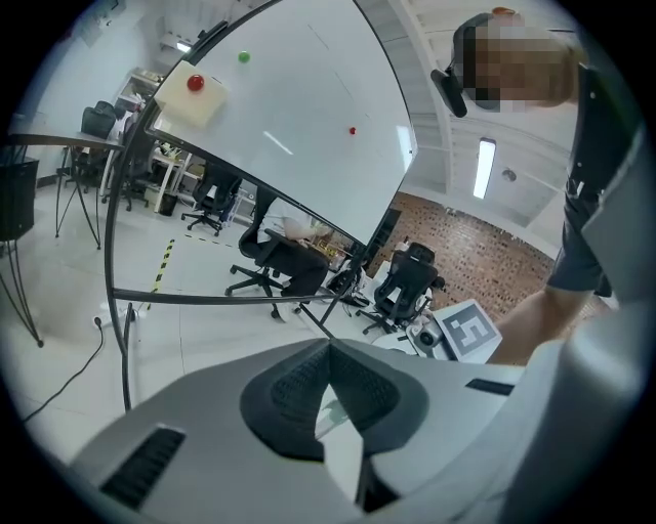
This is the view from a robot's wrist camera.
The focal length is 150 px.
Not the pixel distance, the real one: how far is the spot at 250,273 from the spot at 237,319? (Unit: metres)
Around 0.539 metres.
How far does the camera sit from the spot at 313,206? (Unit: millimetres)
Around 657 millimetres.
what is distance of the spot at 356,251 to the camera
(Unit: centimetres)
Around 358.5 centimetres.
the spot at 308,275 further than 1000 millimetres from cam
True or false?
True.
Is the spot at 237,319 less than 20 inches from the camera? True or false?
False.
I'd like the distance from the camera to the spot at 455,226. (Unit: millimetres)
Around 3023 millimetres.
